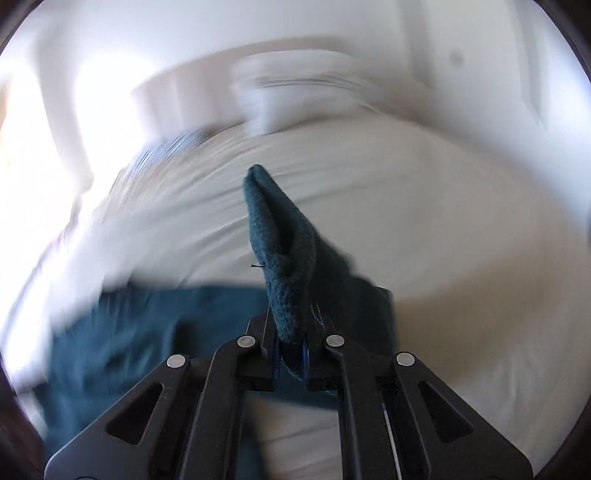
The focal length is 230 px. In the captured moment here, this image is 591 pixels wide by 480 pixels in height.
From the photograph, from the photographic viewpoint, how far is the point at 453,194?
385 millimetres

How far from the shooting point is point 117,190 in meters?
0.918

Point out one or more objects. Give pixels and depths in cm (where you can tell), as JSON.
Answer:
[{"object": "bed", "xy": [443, 229], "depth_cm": 32.6}, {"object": "sweater cuff", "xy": [284, 251]}]

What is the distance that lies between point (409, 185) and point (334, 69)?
2.441ft

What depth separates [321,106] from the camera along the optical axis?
3.003 feet

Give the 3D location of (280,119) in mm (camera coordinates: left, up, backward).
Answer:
(36, 522, -928)

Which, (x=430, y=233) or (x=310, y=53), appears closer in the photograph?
(x=430, y=233)

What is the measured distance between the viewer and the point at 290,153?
0.677 meters

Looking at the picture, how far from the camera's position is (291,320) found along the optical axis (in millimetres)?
82

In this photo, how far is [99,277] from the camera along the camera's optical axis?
1.236 feet

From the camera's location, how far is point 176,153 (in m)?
1.186

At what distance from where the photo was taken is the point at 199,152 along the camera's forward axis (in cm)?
102.8

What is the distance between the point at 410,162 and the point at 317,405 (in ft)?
1.881

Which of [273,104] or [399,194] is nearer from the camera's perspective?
[399,194]

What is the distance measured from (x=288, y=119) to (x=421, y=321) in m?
0.962

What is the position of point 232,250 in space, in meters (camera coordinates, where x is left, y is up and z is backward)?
(0.100, -0.026, -0.401)

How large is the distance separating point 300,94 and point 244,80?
10.22 inches
